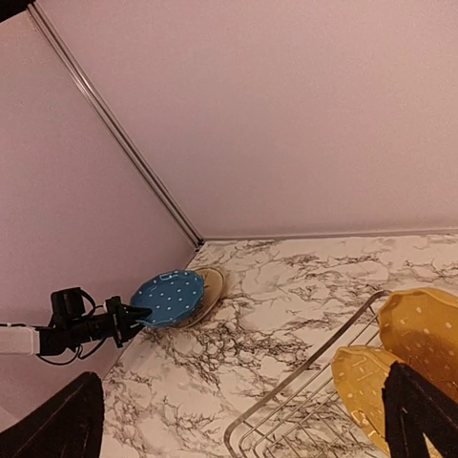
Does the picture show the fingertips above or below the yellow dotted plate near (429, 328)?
below
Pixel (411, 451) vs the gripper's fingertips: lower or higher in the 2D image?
lower
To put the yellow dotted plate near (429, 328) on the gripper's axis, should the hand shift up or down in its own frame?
down
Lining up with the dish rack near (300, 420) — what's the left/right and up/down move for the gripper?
9.7 centimeters right, 38.0 centimeters down
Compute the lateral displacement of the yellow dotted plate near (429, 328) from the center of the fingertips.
22.4 centimeters right
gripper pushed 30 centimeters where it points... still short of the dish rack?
nope
